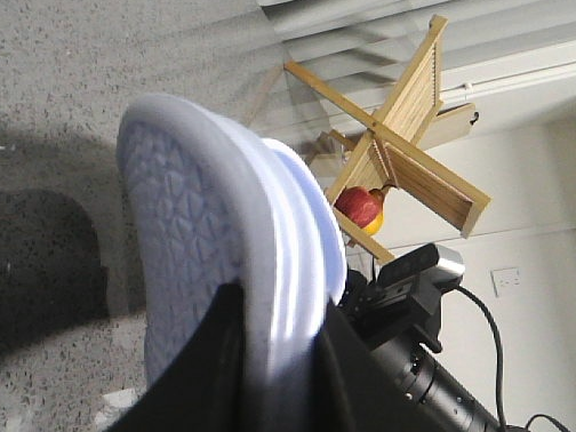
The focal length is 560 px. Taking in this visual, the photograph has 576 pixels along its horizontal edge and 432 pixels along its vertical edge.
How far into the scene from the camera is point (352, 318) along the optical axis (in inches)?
14.70

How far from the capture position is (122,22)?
1.256 feet

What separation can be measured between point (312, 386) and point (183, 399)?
26 mm

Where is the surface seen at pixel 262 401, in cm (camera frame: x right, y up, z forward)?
(-0.4, -2.9, 9.0)

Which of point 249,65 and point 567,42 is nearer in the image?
point 249,65

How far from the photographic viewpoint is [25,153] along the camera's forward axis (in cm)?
26.5

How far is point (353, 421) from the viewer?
2.88 inches

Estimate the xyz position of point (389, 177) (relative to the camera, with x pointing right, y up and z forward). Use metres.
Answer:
(0.217, 0.083, 1.212)

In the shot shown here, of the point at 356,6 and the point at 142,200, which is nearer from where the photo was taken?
the point at 142,200

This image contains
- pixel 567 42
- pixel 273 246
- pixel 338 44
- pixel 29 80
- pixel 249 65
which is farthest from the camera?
pixel 567 42

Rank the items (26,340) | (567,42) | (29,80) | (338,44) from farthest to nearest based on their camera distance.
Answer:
(567,42) → (338,44) → (29,80) → (26,340)

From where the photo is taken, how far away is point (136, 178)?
0.170m

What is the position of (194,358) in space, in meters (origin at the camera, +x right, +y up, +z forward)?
(-0.014, -0.021, 0.087)

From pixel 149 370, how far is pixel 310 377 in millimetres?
108

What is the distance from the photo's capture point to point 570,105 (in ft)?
5.485

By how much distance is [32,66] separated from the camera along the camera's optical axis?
0.913ft

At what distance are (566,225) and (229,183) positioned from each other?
1964 millimetres

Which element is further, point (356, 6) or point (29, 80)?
point (356, 6)

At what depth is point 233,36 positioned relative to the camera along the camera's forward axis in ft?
2.188

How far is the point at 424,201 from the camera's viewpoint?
1.179 meters

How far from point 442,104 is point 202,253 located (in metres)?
1.275

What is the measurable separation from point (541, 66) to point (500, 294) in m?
0.847

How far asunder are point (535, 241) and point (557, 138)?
1.124ft
